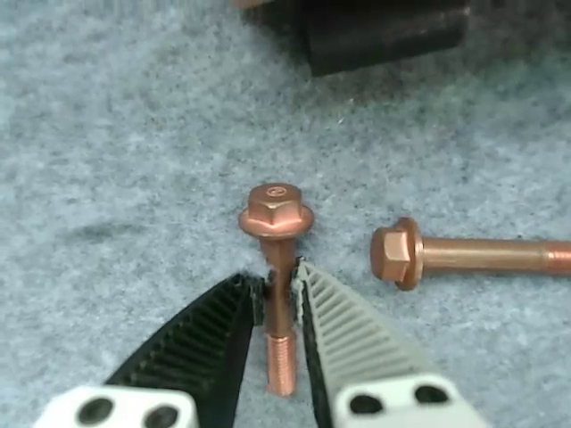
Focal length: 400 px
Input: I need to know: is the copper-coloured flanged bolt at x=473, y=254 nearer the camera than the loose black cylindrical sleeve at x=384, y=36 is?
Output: no
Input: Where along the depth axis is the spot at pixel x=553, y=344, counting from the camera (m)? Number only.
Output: 0.133
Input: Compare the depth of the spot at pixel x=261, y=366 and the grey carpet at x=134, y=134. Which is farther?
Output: spot at pixel x=261, y=366
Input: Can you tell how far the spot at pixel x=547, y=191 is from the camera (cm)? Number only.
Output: 11.5
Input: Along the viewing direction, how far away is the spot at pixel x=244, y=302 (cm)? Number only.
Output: 11.3
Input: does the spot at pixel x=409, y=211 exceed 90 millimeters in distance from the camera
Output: yes
